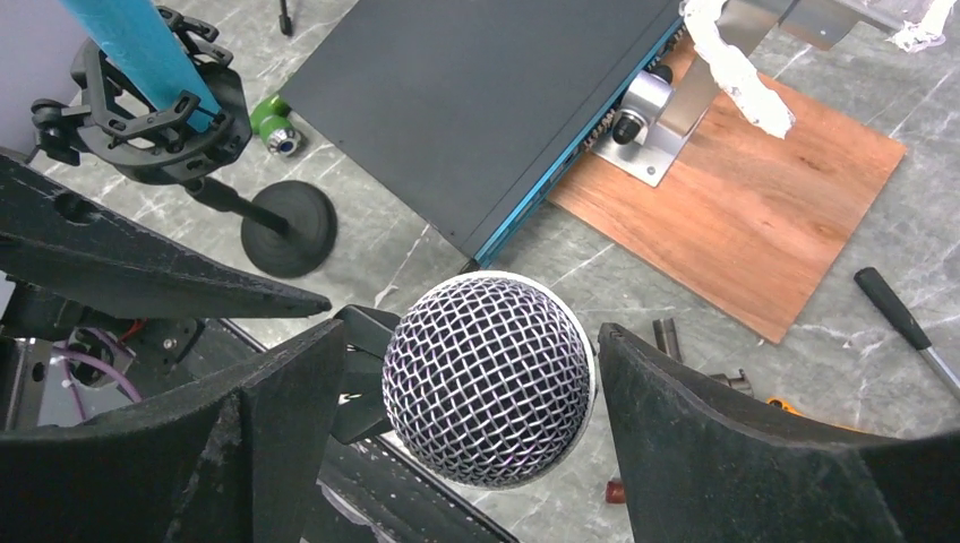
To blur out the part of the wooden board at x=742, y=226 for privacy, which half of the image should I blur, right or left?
right

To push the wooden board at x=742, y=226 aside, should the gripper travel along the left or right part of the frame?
right

